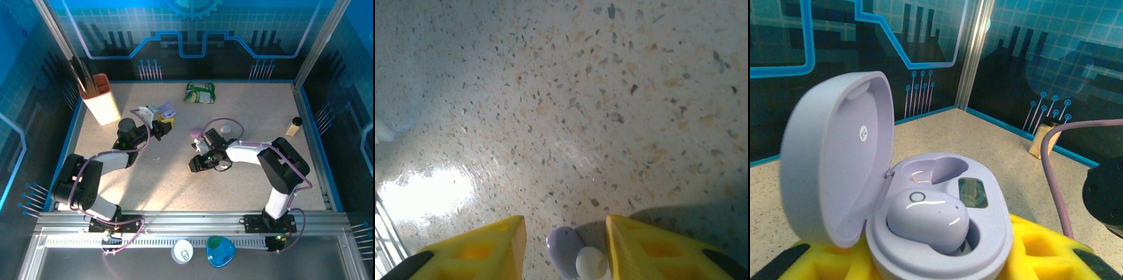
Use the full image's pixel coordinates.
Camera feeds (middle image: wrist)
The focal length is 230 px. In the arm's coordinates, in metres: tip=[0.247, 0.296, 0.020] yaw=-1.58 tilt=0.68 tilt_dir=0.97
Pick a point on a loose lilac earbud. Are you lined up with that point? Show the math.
Loose lilac earbud: at (562, 252)
Spot straight below the gripper: (578, 217)
Error right in the image ≈ -0.003 m
Error up in the image ≈ -0.013 m
Image right, in the arm's axes = (cos(yaw), sin(yaw)) = (cos(-1.58), sin(-1.58)) = (-0.009, -1.000)
Image up, in the arm's axes = (-sin(yaw), cos(yaw)) = (1.000, -0.009)
Move = error right * image right + error up * image up = -0.003 * (-0.009, -1.000) + (-0.013) * (1.000, -0.009) = (-0.013, 0.003) m
New position = tip + move = (0.247, 0.296) + (-0.013, 0.003) = (0.234, 0.299) m
Distance to move = sqrt((-0.013)^2 + 0.003^2) = 0.013 m
Lined up (within 0.02 m)? 0.013 < 0.02, so yes
